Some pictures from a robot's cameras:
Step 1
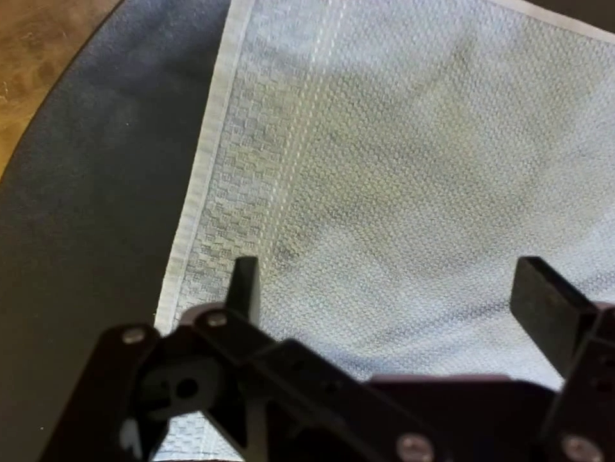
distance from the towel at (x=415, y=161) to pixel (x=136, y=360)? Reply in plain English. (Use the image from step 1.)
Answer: About 264 mm, straight-line.
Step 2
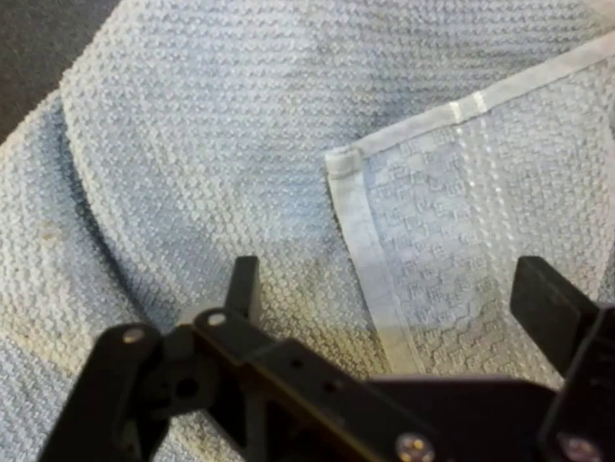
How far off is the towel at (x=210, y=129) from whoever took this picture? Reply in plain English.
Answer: It's about 187 mm away.
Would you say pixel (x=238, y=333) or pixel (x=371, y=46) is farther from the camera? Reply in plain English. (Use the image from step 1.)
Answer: Pixel (x=371, y=46) is more distant.
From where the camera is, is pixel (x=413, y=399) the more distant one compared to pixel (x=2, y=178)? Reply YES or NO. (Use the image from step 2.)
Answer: NO
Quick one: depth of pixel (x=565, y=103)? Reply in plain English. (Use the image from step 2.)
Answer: 195 mm or so.
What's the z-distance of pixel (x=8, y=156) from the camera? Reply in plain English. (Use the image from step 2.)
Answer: Its depth is about 178 mm.
